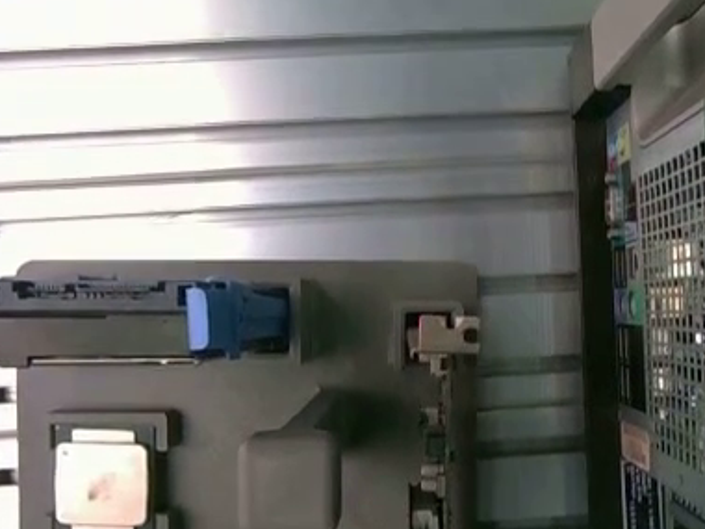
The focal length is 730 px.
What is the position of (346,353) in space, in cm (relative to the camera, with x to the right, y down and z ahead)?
(-0.3, 4.3, 35.0)

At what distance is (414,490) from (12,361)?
16.1 cm

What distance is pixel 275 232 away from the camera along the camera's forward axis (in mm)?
364

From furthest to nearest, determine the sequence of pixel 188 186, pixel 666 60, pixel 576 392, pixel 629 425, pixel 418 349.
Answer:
pixel 188 186, pixel 576 392, pixel 629 425, pixel 666 60, pixel 418 349

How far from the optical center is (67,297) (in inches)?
8.26

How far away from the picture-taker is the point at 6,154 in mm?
377

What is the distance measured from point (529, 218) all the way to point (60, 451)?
245 mm

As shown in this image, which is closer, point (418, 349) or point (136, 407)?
point (418, 349)

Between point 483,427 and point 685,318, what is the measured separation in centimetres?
13.1

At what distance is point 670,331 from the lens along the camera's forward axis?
0.262 m

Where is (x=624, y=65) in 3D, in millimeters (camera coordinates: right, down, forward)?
(102, -75, 273)

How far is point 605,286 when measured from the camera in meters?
0.329

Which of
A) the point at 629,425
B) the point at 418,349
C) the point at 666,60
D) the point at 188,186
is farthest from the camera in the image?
the point at 188,186

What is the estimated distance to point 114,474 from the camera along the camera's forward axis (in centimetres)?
33.8

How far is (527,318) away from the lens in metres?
0.350

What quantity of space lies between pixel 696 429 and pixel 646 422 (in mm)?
54

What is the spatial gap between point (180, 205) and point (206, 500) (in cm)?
14.3

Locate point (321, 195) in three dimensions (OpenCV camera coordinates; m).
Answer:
(-0.014, -0.033, 0.363)

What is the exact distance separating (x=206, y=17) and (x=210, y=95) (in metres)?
0.037

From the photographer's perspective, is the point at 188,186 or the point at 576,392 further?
the point at 188,186

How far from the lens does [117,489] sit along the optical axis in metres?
0.337

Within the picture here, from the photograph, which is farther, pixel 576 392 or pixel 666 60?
pixel 576 392

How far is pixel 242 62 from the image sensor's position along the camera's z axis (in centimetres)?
37.0
